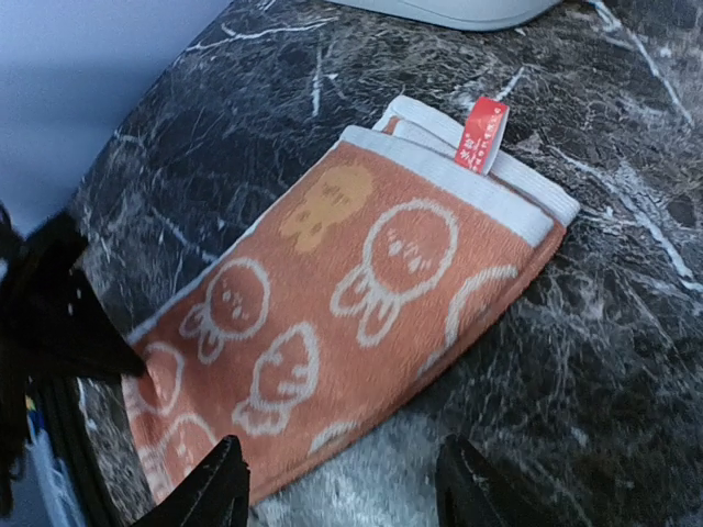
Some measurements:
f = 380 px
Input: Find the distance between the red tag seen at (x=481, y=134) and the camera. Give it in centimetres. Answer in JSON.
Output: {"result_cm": 15.7}
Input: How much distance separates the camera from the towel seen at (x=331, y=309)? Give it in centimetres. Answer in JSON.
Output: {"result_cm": 17.3}
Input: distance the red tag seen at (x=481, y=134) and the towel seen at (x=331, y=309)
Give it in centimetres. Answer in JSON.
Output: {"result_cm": 10.7}
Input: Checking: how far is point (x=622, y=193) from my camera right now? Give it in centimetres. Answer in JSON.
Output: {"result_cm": 14.0}
